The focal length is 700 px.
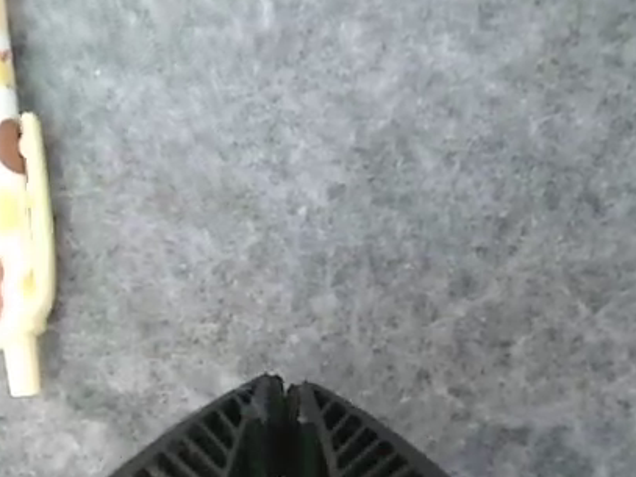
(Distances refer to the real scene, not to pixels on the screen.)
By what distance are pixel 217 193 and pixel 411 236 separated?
42 millimetres

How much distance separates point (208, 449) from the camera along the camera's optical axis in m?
0.109

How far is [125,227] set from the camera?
15.1 centimetres

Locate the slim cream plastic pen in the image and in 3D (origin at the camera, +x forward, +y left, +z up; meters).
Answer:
[0,174], at (0.148, 0.065, 0.013)

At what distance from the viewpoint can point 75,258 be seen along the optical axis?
0.151m

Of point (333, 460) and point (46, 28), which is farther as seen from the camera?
point (46, 28)

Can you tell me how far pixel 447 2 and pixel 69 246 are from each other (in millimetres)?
96

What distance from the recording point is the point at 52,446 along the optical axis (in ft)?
0.467

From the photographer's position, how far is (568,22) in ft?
0.491

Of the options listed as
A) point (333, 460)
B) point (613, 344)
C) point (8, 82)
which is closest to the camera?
point (333, 460)

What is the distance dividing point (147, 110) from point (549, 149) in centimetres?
8.5

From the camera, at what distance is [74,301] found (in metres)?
0.149

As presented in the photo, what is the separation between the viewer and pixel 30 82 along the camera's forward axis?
0.161 meters

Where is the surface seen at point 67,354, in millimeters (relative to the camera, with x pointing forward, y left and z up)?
(146, 52, -24)

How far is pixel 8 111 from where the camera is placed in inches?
6.00

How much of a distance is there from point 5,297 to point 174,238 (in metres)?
0.035

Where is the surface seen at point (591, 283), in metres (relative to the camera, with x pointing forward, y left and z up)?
(0.137, -0.054, -0.009)

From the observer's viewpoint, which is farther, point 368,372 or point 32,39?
point 32,39
